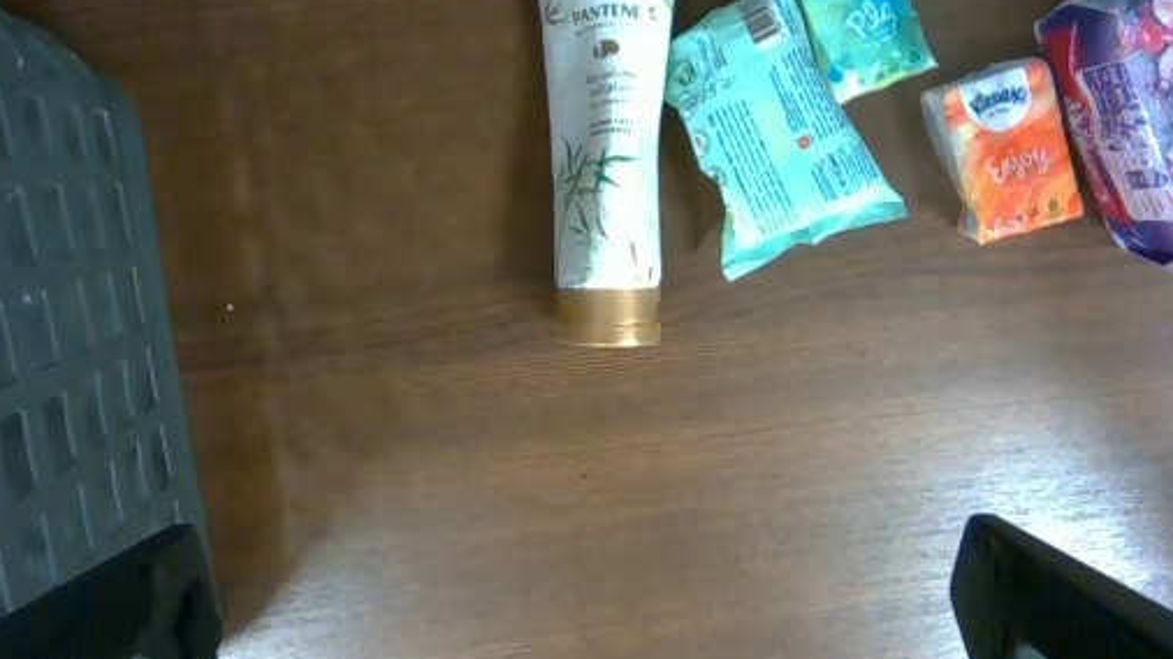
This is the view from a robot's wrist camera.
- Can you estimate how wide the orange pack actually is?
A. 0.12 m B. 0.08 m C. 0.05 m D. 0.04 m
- C
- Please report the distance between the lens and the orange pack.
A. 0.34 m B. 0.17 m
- A
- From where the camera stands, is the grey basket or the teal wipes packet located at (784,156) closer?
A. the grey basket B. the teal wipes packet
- A
